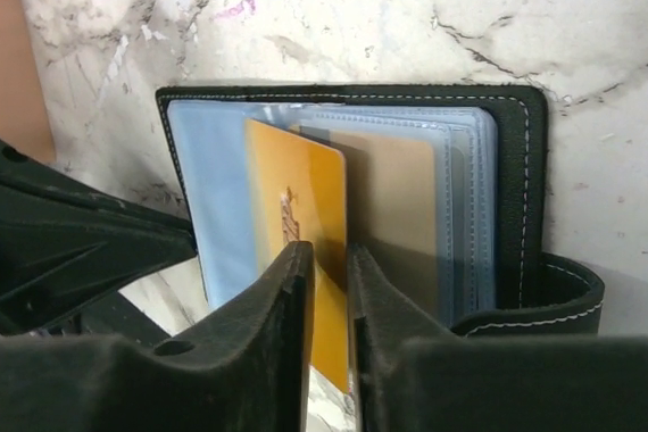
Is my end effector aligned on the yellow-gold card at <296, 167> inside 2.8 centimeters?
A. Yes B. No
A.
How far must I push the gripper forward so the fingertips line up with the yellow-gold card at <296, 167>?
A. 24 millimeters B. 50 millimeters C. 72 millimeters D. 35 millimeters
A.
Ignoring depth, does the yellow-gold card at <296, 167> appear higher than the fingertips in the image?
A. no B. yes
B.
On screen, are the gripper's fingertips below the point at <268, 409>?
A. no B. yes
A.
